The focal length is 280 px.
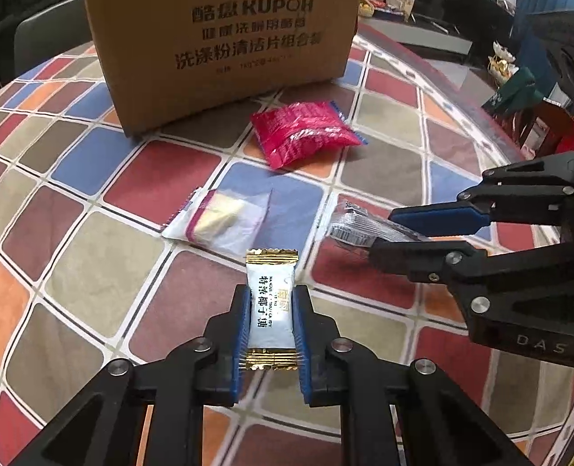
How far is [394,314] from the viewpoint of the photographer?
14.5 centimetres

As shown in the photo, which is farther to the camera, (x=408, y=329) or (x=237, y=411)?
(x=408, y=329)

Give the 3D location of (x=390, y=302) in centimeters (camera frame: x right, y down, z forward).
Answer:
(6.0, 4.0, 14.9)

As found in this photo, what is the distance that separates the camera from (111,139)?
0.189 meters

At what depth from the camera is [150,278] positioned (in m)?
0.139

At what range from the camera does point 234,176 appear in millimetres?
180

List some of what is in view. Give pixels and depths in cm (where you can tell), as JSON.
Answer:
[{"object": "clear packet", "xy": [225, 219]}, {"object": "red packet", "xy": [305, 132], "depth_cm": 18.1}, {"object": "cardboard box", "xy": [225, 45], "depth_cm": 16.4}]

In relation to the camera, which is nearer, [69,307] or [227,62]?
[69,307]

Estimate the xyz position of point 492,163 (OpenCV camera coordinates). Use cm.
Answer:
(23.1, -7.4, 23.5)

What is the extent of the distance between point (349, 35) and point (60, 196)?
29.2cm

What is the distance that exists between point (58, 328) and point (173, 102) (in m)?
0.178

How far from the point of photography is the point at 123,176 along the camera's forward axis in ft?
0.561

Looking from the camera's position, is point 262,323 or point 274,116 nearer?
point 262,323

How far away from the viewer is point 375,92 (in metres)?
0.263

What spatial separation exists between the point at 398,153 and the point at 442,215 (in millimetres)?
107

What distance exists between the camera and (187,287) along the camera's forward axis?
14.0 centimetres

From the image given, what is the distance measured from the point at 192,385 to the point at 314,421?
0.274 ft

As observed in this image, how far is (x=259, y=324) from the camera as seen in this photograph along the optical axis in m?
0.111
